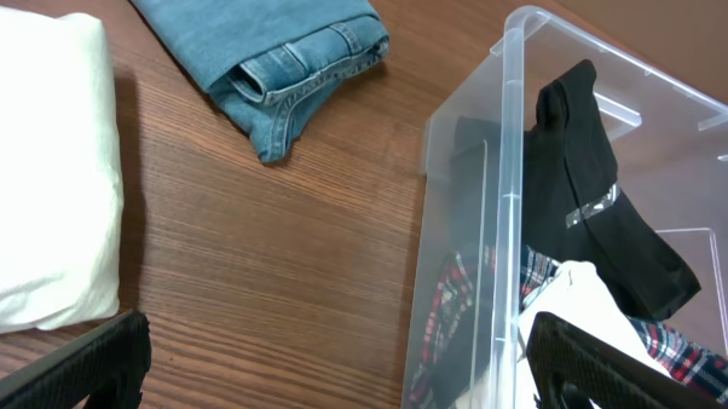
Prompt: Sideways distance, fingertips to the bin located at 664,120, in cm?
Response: 29.7 cm to the right

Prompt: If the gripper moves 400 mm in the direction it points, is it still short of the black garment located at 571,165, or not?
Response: No

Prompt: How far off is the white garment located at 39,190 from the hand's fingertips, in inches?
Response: Approx. 8.1 in

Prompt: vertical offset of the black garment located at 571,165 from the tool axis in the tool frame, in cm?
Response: 5.4 cm down

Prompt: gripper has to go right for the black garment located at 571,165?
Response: Yes

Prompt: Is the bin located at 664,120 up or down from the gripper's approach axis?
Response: Down

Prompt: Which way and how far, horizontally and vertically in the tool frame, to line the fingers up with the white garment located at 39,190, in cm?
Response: 16.5 cm to the left; 2.1 cm down

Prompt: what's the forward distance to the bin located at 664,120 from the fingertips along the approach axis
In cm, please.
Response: Approx. 28.1 cm

